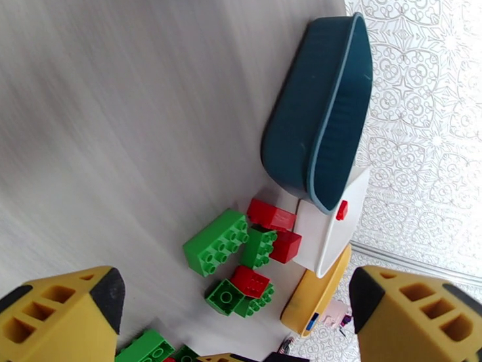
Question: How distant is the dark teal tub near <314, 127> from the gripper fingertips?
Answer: 18.8 centimeters

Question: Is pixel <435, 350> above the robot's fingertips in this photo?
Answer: no

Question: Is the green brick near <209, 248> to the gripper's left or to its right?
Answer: left

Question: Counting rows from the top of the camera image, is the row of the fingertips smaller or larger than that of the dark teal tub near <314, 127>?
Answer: larger

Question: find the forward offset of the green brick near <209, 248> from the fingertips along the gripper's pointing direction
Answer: 10.8 centimeters

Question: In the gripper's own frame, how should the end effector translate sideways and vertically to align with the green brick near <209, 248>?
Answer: 1.7 centimeters left; 9.0 centimeters down

